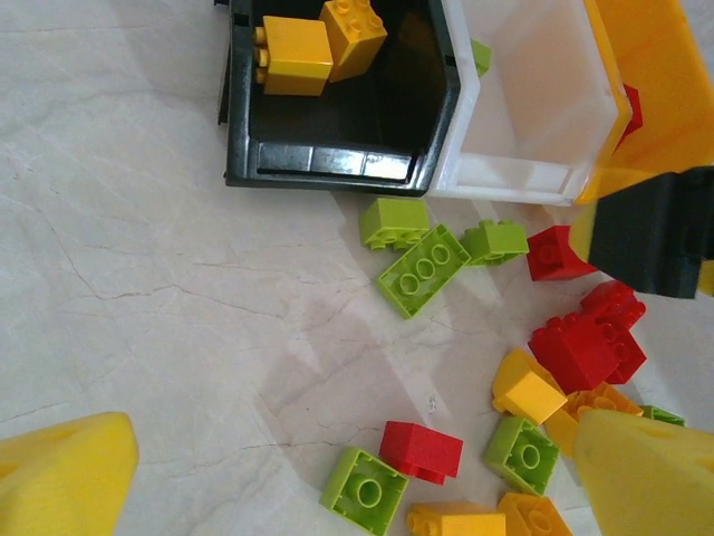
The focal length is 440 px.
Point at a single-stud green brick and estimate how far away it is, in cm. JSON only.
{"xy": [363, 491], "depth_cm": 22.2}
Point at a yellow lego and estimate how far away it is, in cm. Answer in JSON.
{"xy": [355, 28], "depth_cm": 27.1}
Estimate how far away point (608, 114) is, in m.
0.279
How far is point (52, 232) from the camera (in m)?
0.217
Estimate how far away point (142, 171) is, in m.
0.242
